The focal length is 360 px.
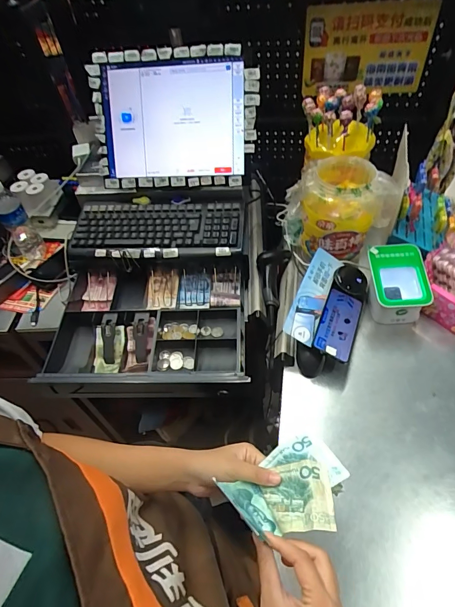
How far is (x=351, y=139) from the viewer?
0.764m

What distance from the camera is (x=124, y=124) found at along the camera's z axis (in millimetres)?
833

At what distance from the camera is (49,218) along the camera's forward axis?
1067mm

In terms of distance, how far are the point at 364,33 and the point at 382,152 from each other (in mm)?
313

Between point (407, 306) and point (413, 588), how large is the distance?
1.480ft

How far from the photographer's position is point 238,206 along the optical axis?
0.828 metres

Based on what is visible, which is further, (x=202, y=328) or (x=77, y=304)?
(x=77, y=304)

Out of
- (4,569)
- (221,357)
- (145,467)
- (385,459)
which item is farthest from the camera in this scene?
(221,357)

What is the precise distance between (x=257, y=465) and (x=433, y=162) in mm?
903

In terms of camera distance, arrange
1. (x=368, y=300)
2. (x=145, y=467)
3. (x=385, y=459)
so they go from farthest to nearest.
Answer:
(x=368, y=300)
(x=385, y=459)
(x=145, y=467)

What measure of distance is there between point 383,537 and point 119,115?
95.0cm

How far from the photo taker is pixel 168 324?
768 mm

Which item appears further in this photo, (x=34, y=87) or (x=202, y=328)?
(x=34, y=87)

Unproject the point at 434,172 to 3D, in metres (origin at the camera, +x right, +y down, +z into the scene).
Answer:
(0.491, -0.310, 0.862)

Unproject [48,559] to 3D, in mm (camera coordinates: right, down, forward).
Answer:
(-117, 167, 237)

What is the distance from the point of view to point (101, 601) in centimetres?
24.2

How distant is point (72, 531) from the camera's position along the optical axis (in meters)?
0.262

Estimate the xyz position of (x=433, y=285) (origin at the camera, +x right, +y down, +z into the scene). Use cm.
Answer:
(41.6, -3.6, 73.4)

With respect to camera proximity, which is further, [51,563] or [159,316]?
[159,316]

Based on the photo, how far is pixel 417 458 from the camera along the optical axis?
1.906ft

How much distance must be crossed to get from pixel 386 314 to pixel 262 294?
10.46 inches

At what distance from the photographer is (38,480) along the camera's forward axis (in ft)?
0.918

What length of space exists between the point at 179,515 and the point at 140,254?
1.695 feet
